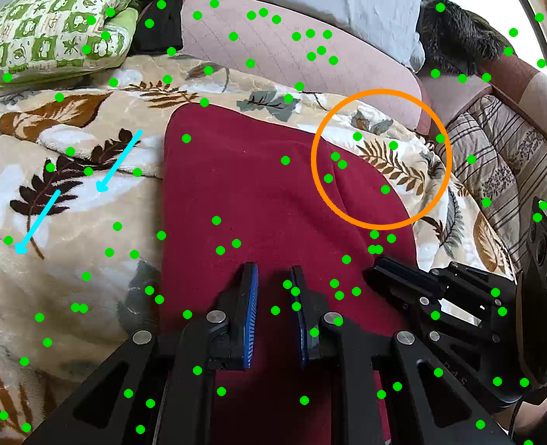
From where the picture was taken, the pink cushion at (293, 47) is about 14.6 in away.
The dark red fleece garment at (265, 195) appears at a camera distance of 5.8 in.
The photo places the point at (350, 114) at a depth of 17.3 in.
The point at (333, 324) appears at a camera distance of 3.1 in.
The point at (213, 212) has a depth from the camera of 5.0 in.
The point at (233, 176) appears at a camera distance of 5.7 in.
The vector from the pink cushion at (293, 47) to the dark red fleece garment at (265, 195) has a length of 15.4 in.
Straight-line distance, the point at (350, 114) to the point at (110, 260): 18.8 in.
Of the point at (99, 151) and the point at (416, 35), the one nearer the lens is the point at (99, 151).
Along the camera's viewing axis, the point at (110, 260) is 4.8 in out.
